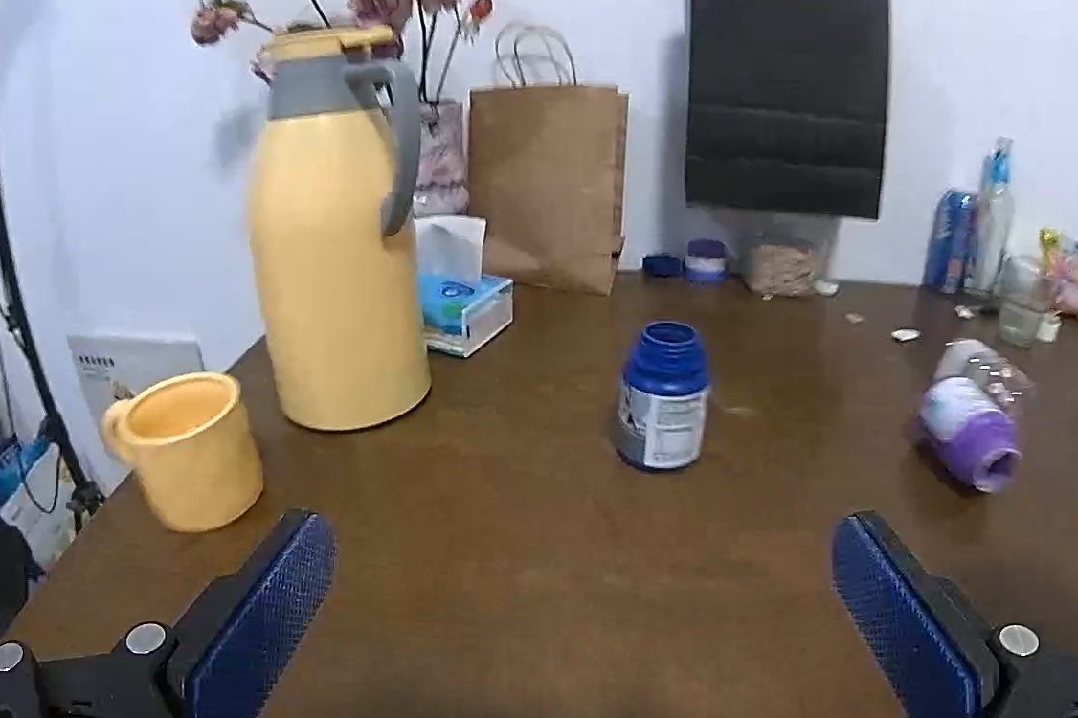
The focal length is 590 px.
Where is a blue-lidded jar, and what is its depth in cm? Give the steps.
Position in the image: (662, 399)
Endpoints: (652, 472), (673, 322)
Apparent size = √((673 - 652)² + (472 - 322)²) = 151 px
Physical size ≈ 10.8 cm
Depth = focal length × physical size / apparent size = 590 × 10.8 / 151 = 42.2 cm
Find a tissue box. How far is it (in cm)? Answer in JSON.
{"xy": [466, 308], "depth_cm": 56.0}
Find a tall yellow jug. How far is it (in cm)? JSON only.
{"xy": [337, 232], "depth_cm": 38.7}
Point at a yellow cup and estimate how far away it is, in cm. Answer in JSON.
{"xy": [189, 452], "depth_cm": 30.7}
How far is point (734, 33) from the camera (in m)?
0.61
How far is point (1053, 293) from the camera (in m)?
0.74
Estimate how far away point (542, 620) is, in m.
0.30
